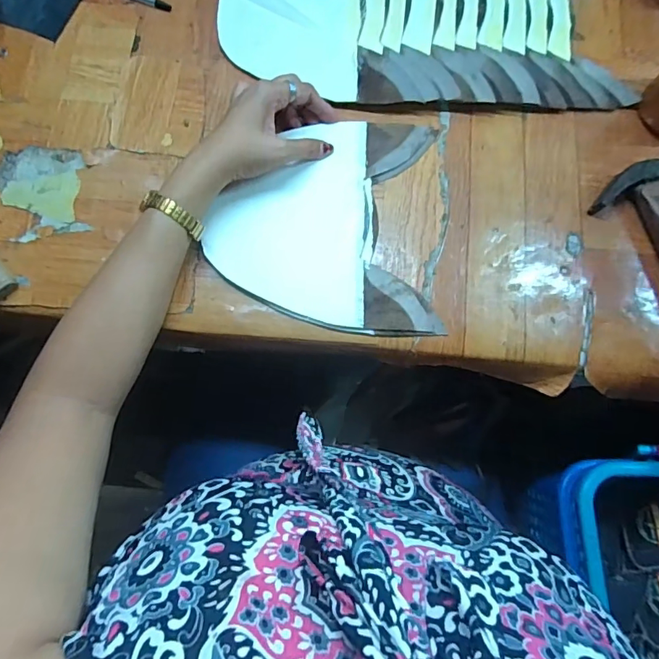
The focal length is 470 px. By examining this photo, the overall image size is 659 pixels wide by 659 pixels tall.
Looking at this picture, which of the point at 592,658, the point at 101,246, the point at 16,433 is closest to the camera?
the point at 592,658

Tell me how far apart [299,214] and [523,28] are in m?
0.308

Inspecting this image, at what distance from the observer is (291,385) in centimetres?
63.2

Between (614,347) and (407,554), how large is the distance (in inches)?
10.65

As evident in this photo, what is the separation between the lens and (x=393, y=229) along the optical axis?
1.406 ft

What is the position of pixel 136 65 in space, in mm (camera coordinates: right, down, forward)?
(-202, -276, 448)

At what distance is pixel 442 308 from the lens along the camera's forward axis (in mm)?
412

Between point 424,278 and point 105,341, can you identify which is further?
point 424,278

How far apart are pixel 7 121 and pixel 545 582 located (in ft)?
1.895

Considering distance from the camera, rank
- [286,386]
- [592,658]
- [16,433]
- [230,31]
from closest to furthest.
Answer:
[592,658] → [16,433] → [230,31] → [286,386]

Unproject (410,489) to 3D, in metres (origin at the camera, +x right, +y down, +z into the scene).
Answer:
(0.061, 0.123, 0.388)

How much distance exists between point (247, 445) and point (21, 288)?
13.26 inches

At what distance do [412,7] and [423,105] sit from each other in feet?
0.367

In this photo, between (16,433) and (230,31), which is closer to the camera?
(16,433)

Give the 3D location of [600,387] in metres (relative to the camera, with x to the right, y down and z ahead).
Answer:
(0.225, 0.046, 0.424)

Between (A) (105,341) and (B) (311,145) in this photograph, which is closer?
(A) (105,341)

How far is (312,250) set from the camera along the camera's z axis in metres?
0.419

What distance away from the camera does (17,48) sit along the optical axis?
0.443 meters

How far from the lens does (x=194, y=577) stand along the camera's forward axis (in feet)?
0.748

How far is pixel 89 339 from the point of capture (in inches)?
13.26

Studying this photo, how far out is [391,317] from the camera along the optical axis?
0.408 meters

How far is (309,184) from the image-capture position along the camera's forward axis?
1.403ft

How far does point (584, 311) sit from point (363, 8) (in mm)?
358
